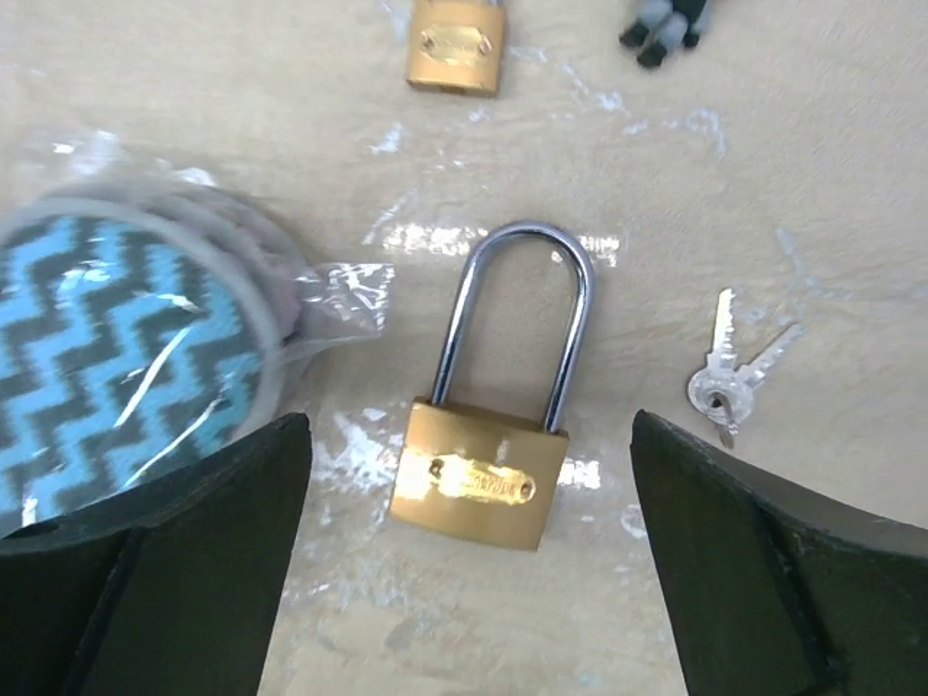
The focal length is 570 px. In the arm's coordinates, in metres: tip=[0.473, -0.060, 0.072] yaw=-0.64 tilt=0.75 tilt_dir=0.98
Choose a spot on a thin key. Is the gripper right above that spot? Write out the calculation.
Thin key: pixel (751, 373)
Going straight down, the gripper lands at: (479, 385)
Error right in the picture ~ 0.098 m
Error up in the picture ~ 0.006 m
Picture right, in the arm's axes = (cos(yaw), sin(yaw)) = (cos(-0.64), sin(-0.64)) = (0.802, -0.597)
Picture up, in the arm's axes = (-sin(yaw), cos(yaw)) = (0.597, 0.802)
Move = error right * picture right + error up * picture up = 0.098 * (0.802, -0.597) + 0.006 * (0.597, 0.802) = (0.082, -0.054) m
Goal = tip + move = (0.473, -0.060) + (0.082, -0.054) = (0.555, -0.114) m
Length of the move = sqrt(0.082**2 + (-0.054)**2) = 0.098 m
Lined up (within 0.02 m)? 0.098 >= 0.02, so no
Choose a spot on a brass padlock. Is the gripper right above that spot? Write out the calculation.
Brass padlock: pixel (479, 471)
Going straight down, the gripper lands at: (479, 385)
Error right in the picture ~ 0.000 m
Error up in the picture ~ -0.029 m
Picture right, in the arm's axes = (cos(yaw), sin(yaw)) = (cos(-0.64), sin(-0.64)) = (0.802, -0.597)
Picture up, in the arm's axes = (-sin(yaw), cos(yaw)) = (0.597, 0.802)
Move = error right * picture right + error up * picture up = 0.000 * (0.802, -0.597) + (-0.029) * (0.597, 0.802) = (-0.017, -0.023) m
Goal = tip + move = (0.473, -0.060) + (-0.017, -0.023) = (0.456, -0.083) m
Length of the move = sqrt((-0.017)**2 + (-0.023)**2) = 0.029 m
Lined up (within 0.02 m)? 0.029 >= 0.02, so no
